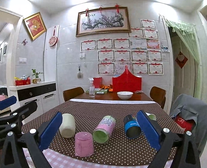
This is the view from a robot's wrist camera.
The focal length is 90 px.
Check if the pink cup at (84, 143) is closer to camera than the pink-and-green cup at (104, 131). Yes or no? Yes
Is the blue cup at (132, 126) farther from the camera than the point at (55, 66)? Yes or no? No
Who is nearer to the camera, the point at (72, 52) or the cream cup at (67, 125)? cream cup at (67, 125)
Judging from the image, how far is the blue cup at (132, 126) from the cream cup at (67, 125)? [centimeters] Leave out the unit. 25.0
